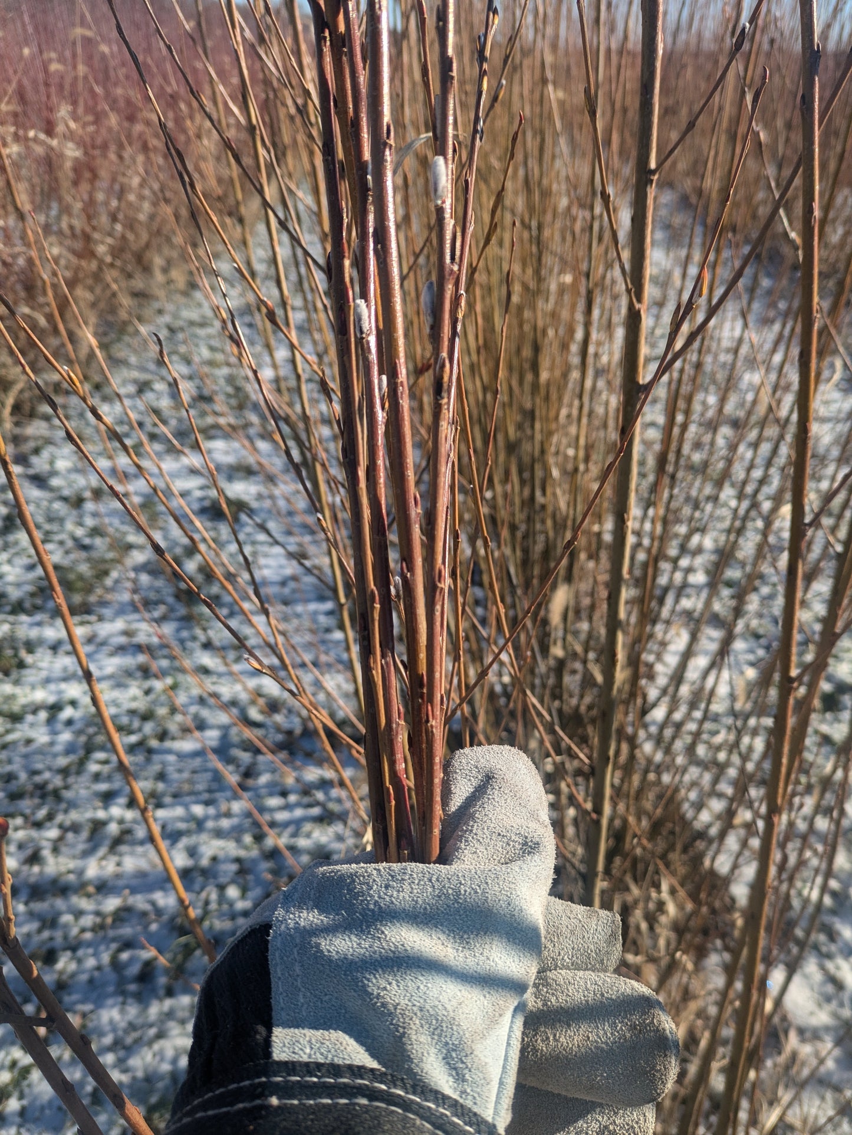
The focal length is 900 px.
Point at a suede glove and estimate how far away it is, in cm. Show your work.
Pixel: (426, 943)
Opposite edges: (344, 1062), (538, 776)
Size in the image = √((538 - 344)² + (1062 - 776)²) = 346 px
True size ≈ 12.5 cm
Distance from the camera = focal length × true size / size in the image = 900 × 12.5 / 346 = 32.5 cm
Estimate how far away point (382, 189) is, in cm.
29.5
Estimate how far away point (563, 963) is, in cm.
39.8
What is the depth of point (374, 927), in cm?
32.5
